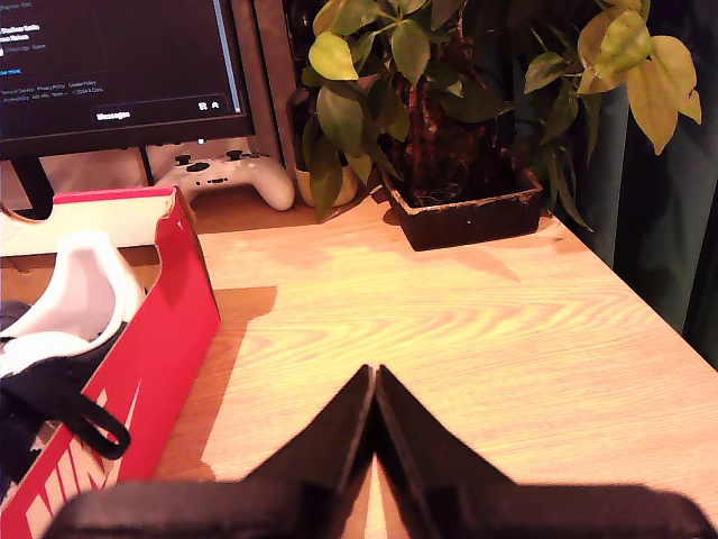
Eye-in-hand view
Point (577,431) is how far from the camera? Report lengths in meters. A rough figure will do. Estimated at 0.28 meters.
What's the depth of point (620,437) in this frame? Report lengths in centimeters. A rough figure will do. Roughly 27 centimeters.
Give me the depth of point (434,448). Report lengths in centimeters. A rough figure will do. Depth: 9 centimeters.
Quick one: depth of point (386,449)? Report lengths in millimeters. Estimated at 102 millimeters.
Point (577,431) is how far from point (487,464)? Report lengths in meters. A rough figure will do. About 0.22 meters.
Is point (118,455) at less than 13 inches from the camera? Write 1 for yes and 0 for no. 1
